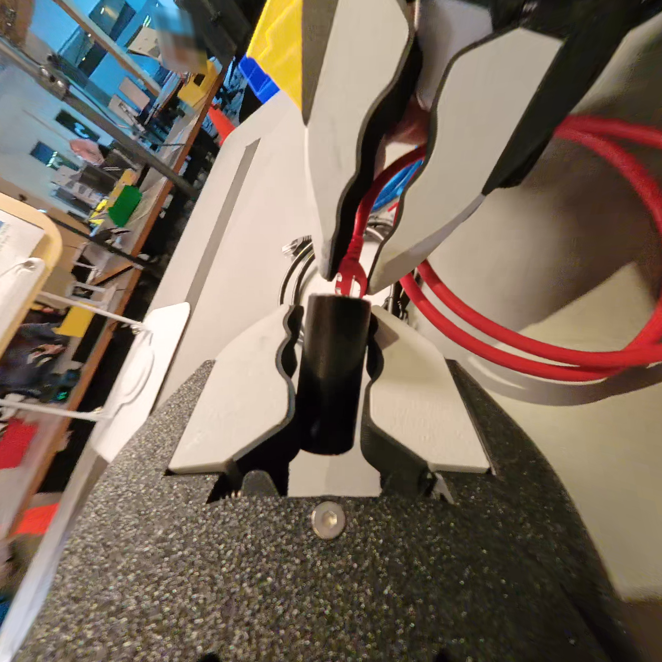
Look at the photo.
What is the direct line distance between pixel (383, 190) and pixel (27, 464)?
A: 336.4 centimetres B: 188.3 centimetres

B: 188.3 centimetres

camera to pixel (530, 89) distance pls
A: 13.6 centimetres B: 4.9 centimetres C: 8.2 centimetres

C: 8.2 centimetres

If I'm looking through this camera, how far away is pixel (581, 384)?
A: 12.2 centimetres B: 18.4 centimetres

A: 12.2 centimetres

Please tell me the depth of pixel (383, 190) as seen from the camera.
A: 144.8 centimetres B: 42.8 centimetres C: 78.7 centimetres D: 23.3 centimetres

D: 23.3 centimetres

